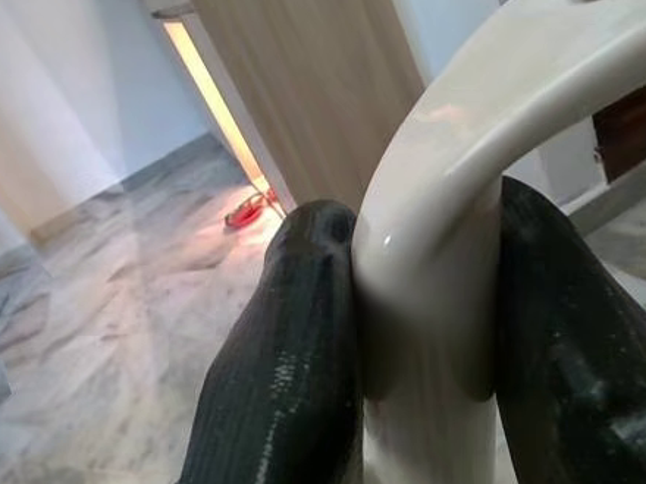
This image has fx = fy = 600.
| nearer the camera, the point at x=477, y=407 or the point at x=420, y=213 | the point at x=420, y=213 |
| the point at x=200, y=0 distance from lens | 1267 millimeters |
| the point at x=375, y=280 distance from lens | 71 millimeters |
| the point at x=449, y=238 z-depth | 66 millimeters |
| farther from camera (the point at x=395, y=361 vs the point at x=223, y=37) | the point at x=223, y=37 |
| measured distance the point at x=477, y=407 to the point at x=449, y=238 | 32 millimeters |
